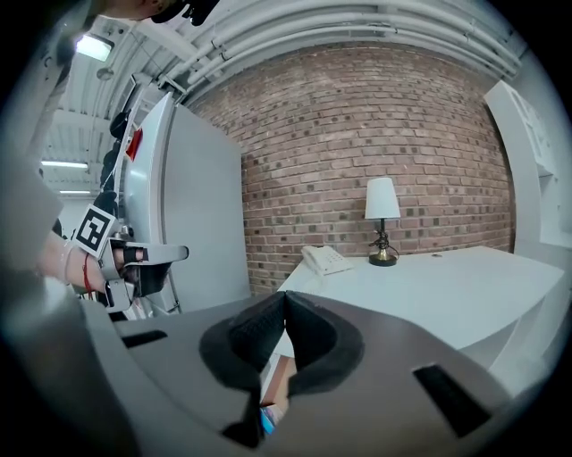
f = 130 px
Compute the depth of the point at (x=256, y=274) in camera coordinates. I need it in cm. 90.3 cm
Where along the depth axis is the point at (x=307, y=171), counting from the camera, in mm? 739 mm
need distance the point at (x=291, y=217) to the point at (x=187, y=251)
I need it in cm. 63.0 cm
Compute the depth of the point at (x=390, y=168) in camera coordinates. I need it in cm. 58.5 cm
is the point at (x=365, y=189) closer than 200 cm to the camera Yes
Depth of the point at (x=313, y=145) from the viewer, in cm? 71.4 cm
